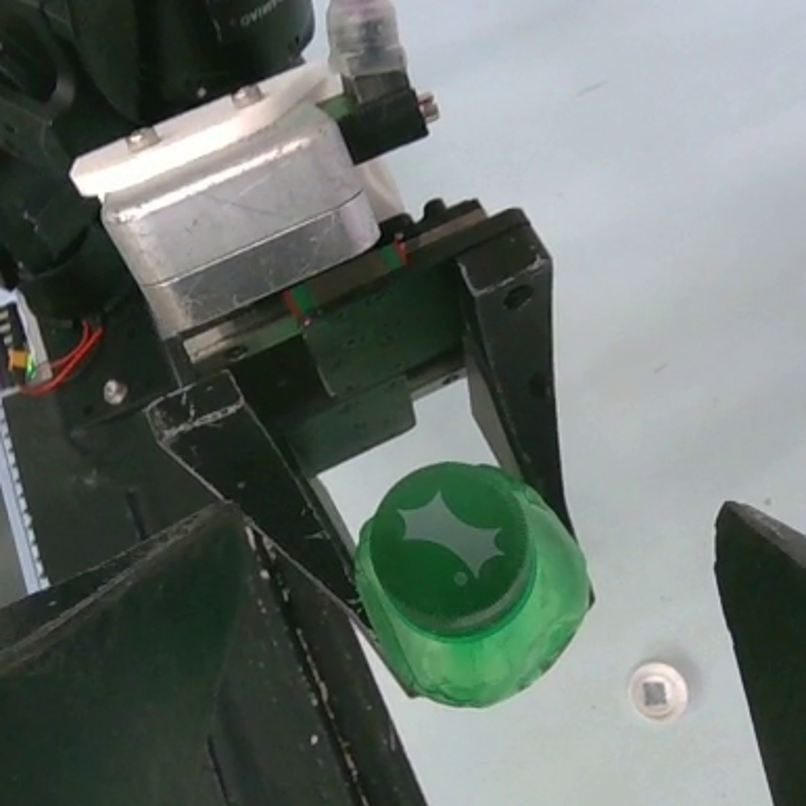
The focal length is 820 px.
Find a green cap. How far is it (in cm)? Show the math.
Pixel: (447, 531)
Endpoints: (438, 464), (462, 633)
Span in pixels = √((462 − 438)² + (633 − 464)²) = 171 px
Physical span ≈ 3.2 cm
Distance = focal length × physical span / span in pixels = 820 × 3.2 / 171 = 15.3 cm
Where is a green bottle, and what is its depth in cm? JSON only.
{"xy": [470, 571], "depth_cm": 14.9}
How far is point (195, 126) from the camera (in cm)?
14.2
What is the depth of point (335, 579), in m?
0.225
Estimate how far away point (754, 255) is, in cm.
55.2
